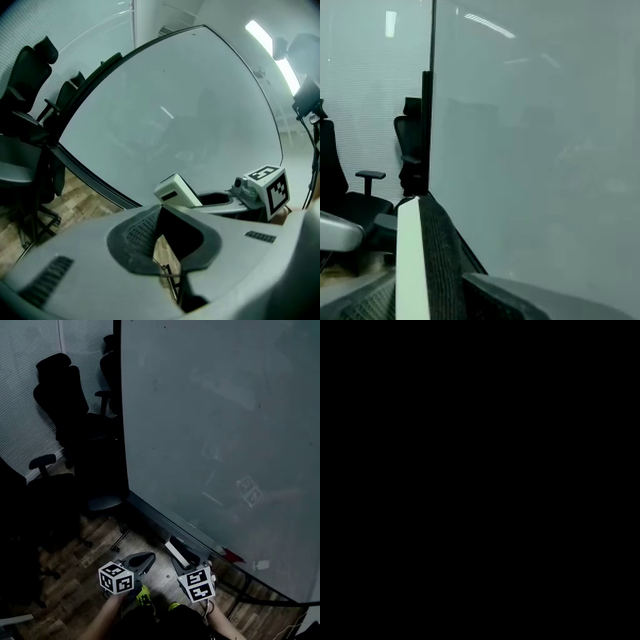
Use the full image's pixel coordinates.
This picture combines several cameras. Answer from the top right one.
Operator: From the spot at (x=398, y=103), how far is the whiteboard eraser near (x=410, y=276)? A rough figure will do. Write numbers in words.
Robot: One hundred thirty-one centimetres.
Operator: I want to know how far the spot at (x=524, y=240) is from the camera. A rough figure will do. Write numbers in words.
Robot: Fifteen centimetres.
Operator: Report the depth value at the whiteboard eraser near (x=410, y=276). A rough figure will do. Write numbers in words.
Robot: Seven centimetres.
Operator: Is it the spot at (x=507, y=83) or the spot at (x=385, y=189) that's closer to the camera?
Robot: The spot at (x=507, y=83).
Operator: Say the depth of the spot at (x=362, y=153). A rough figure will do. Write numbers in words.
Robot: One hundred five centimetres.
Operator: Compare the depth of the spot at (x=398, y=103) and the spot at (x=553, y=260); which is closer to the camera?
Robot: The spot at (x=553, y=260).
Operator: Please report the distance between the lens and the spot at (x=387, y=309). A rough figure will do. Write numbers in words.
Robot: Six centimetres.
